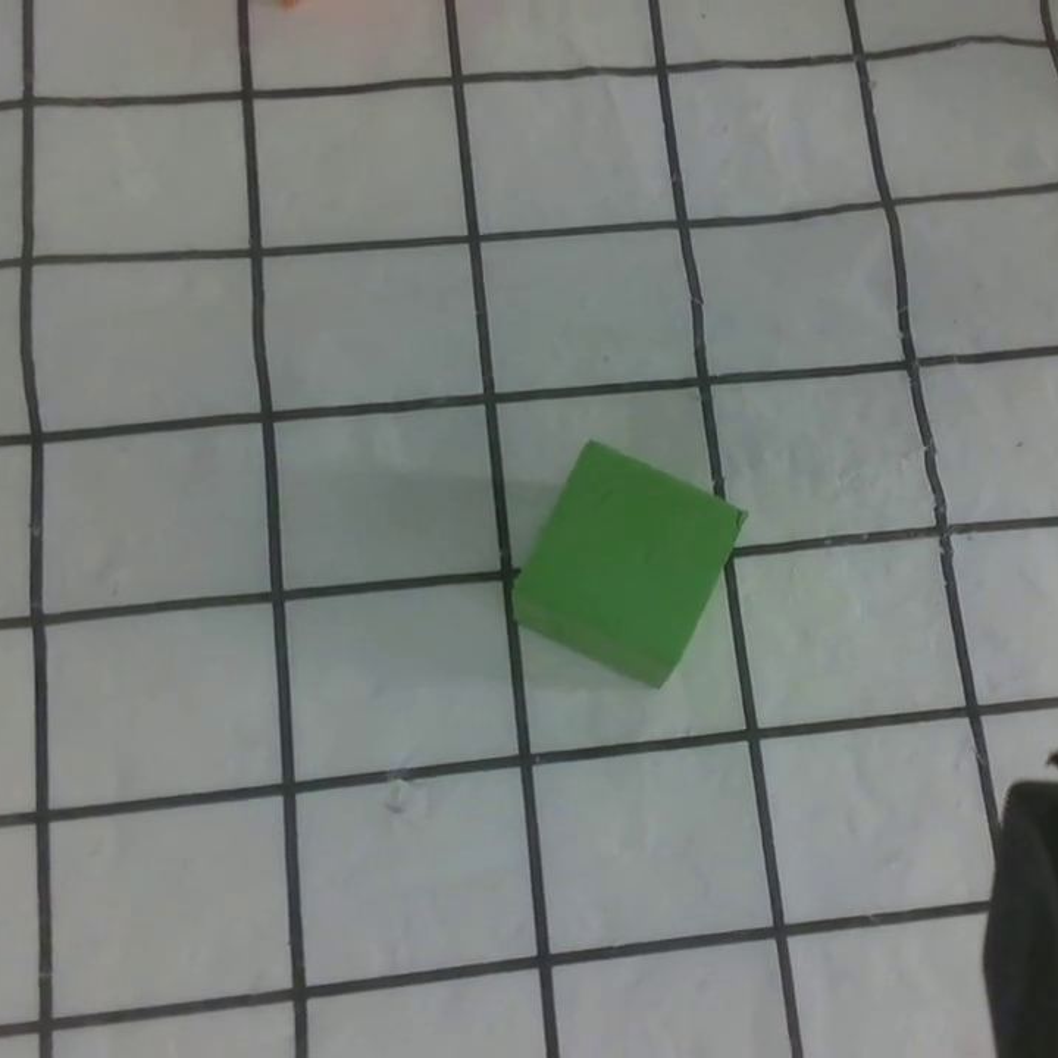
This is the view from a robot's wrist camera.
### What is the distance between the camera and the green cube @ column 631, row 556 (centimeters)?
Approx. 25.5 centimeters.

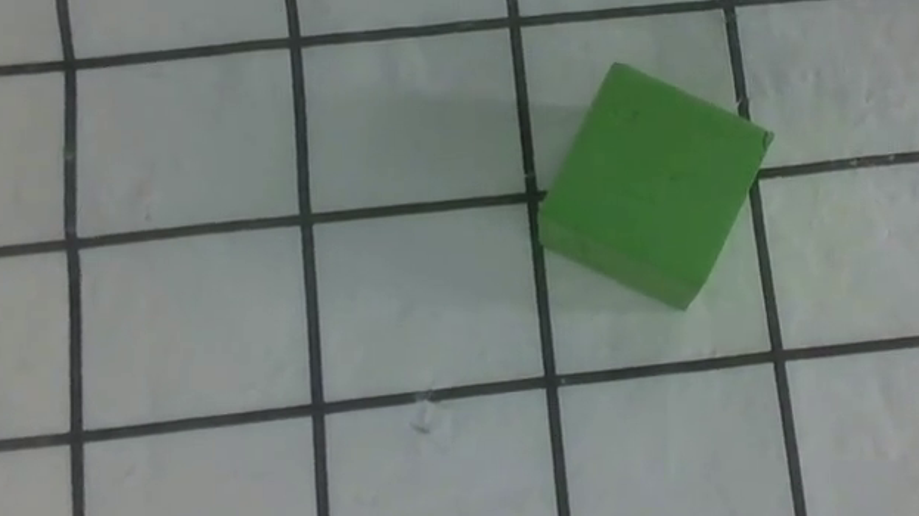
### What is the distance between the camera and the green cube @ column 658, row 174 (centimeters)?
Approx. 25.4 centimeters.

